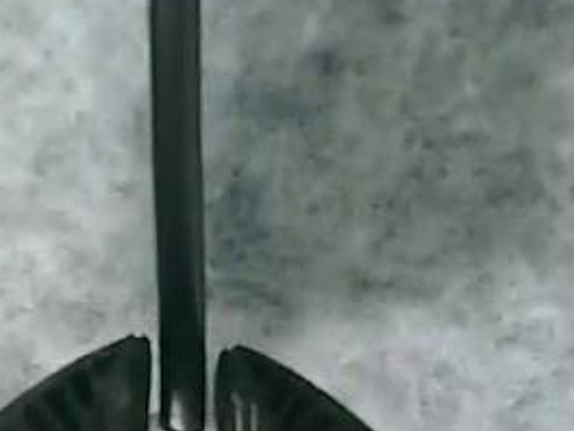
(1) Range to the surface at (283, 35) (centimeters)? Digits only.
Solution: 11.6
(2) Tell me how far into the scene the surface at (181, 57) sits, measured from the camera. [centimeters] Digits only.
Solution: 10.4
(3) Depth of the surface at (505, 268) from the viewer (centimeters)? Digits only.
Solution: 12.8
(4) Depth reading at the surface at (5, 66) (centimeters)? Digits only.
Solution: 11.7
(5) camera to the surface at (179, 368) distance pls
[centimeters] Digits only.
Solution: 11.8
